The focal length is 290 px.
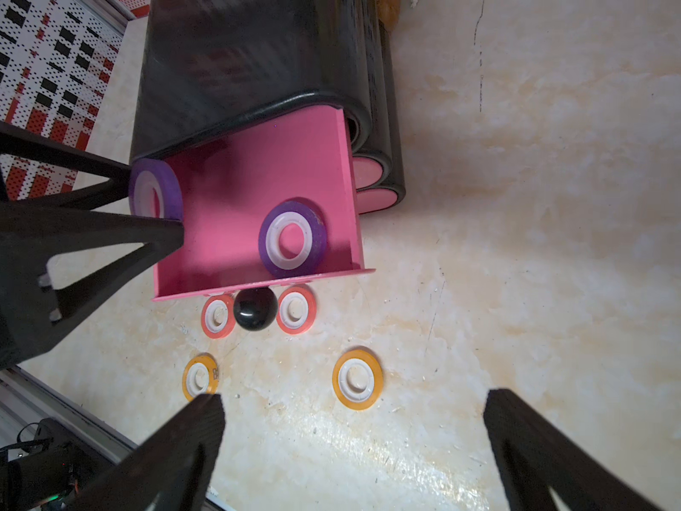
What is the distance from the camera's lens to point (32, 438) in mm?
483

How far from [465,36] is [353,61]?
0.250m

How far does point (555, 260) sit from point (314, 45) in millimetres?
262

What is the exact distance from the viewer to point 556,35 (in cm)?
29.6

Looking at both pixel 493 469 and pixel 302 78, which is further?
pixel 493 469

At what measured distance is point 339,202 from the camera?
212mm

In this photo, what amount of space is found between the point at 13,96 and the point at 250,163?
25.78 inches

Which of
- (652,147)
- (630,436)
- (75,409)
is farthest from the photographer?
(75,409)

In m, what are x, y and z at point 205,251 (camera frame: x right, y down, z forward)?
(-0.116, -0.004, 0.252)

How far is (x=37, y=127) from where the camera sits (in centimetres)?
59.0

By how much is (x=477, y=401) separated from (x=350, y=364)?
12.6cm

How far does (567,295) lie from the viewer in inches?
9.83

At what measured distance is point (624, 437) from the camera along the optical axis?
0.218 m

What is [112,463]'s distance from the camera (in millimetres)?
413

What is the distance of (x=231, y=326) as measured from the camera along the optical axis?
38.4 cm

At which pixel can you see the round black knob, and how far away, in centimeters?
(255, 314), 20.2 centimeters

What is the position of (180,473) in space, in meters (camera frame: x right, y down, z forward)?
(-0.045, 0.057, 0.083)

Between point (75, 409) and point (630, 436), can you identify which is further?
point (75, 409)
